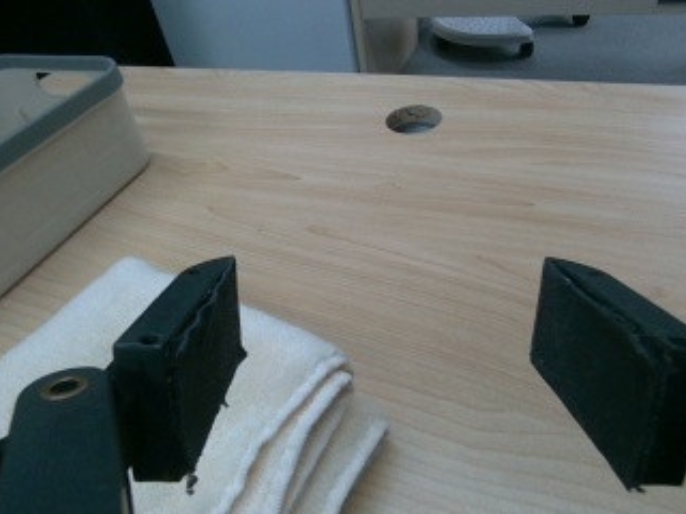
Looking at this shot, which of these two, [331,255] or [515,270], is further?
[331,255]

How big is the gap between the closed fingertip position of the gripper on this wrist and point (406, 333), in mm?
145

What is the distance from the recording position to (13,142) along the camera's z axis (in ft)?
1.001

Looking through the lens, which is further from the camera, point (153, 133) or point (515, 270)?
point (153, 133)

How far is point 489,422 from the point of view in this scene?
209mm

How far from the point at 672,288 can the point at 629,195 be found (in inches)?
3.11

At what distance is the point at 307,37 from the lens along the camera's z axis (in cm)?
146.8

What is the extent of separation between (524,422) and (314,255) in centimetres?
15.9

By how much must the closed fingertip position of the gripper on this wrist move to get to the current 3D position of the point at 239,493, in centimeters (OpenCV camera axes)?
(-4.6, 7.8, 5.2)

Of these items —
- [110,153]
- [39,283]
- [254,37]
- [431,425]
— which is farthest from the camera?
[254,37]

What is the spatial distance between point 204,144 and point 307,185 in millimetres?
134

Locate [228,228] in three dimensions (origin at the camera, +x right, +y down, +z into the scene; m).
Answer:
(-0.084, -0.021, 0.341)

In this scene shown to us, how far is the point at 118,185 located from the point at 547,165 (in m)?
0.342

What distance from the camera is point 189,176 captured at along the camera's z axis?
0.401 m

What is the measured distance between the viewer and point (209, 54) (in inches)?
63.70

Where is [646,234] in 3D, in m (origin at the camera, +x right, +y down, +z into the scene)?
(0.179, -0.013, 0.272)

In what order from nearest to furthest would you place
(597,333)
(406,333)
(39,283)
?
(597,333), (406,333), (39,283)

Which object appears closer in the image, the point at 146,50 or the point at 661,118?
the point at 661,118

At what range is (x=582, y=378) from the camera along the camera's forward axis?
0.082 meters

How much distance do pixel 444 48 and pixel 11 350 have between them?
6.409ft

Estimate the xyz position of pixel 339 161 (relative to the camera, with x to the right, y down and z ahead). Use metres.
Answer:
(-0.003, -0.078, 0.380)

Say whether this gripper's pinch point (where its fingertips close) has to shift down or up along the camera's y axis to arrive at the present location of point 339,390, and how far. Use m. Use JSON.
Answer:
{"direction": "down", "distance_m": 0.045}

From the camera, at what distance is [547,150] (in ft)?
1.132

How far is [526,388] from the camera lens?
0.217 meters

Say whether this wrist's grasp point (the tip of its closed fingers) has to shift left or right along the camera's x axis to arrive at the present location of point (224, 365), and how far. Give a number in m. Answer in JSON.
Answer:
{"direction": "left", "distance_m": 0.032}

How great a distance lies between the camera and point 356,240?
309 millimetres

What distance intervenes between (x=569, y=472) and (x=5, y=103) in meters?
0.557
